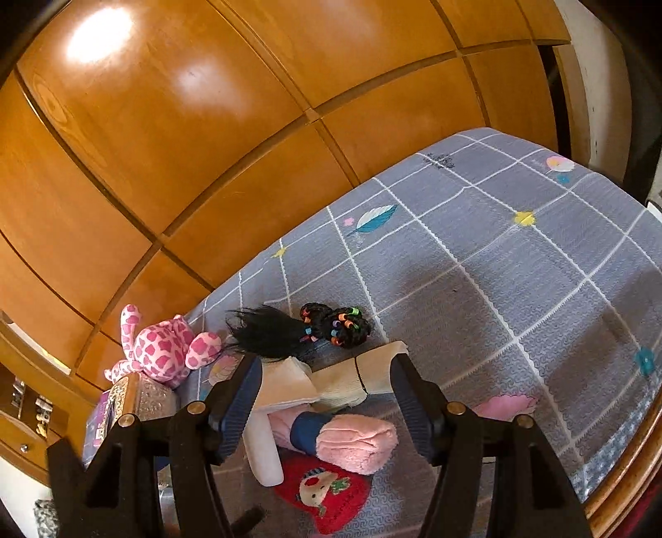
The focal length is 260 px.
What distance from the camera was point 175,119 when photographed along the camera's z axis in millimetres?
309

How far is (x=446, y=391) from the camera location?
0.18 m

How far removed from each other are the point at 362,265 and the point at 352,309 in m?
0.09

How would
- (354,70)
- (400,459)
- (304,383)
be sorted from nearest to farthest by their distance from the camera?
(400,459), (304,383), (354,70)

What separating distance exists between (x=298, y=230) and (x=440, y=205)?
0.25m

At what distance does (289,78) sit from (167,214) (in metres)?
0.34

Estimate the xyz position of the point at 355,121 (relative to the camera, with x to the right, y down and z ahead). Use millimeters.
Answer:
(54, -308, 394)

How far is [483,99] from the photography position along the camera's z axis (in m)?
0.38

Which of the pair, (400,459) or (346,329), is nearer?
(400,459)

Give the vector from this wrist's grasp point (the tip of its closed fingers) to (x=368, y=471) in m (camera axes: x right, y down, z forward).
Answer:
(0.029, 0.091, 0.012)

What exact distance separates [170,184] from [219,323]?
277mm

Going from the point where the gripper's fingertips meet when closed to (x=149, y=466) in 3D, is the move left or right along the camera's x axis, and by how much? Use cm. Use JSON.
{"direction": "left", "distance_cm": 5.7}

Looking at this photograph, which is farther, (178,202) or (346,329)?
(178,202)

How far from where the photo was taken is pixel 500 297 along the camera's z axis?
0.20 m

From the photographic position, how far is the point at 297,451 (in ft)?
0.63

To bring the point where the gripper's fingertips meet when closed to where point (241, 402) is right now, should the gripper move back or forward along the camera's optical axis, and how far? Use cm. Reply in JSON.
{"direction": "back", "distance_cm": 4.4}

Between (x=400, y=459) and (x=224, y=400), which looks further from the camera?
(x=400, y=459)

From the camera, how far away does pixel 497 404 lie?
147 mm

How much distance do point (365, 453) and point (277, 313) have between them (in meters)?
0.18

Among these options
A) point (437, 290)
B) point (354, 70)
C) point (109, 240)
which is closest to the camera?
point (437, 290)

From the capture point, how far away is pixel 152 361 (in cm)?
30.3

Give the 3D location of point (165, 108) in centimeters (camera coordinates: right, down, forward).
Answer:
(-27.5, -30.9, 28.7)

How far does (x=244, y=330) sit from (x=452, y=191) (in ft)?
1.10

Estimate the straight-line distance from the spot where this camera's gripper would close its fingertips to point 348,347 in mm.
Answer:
125

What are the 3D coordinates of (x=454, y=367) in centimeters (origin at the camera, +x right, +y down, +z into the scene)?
(10.8, 6.6, 18.6)

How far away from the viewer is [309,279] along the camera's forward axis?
35.9cm

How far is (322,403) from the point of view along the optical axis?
213 mm
